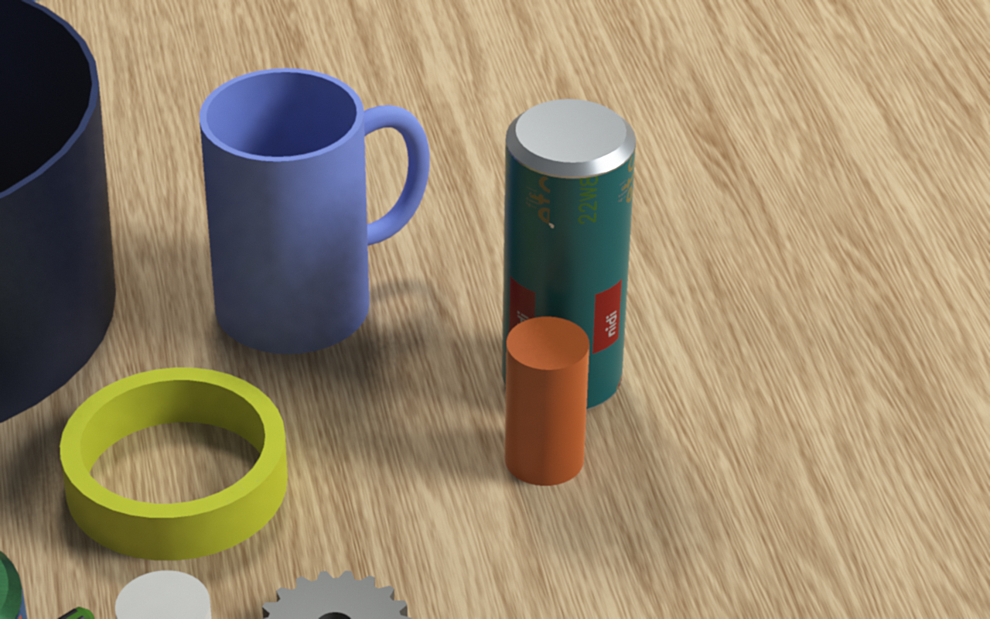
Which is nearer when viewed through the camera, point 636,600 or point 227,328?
point 636,600

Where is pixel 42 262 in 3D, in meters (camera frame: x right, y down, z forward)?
(-0.189, -0.020, 1.000)

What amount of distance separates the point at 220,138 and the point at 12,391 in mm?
142

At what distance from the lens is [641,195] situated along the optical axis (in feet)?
3.815

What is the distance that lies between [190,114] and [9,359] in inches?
9.37

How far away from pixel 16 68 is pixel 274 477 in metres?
0.257

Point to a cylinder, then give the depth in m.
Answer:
(546, 400), 0.972 m

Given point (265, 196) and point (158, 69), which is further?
point (158, 69)

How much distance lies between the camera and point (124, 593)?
765 millimetres

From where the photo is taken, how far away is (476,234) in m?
1.137

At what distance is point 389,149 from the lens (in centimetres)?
119.0

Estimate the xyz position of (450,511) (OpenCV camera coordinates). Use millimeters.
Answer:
(-18, 83, 990)

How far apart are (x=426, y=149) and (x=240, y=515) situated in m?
0.205

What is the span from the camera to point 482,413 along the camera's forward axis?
1.038 metres

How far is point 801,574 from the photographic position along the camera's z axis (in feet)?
3.162

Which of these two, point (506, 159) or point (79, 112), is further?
point (79, 112)

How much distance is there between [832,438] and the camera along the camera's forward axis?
3.371ft

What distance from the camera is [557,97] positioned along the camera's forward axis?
4.029 ft
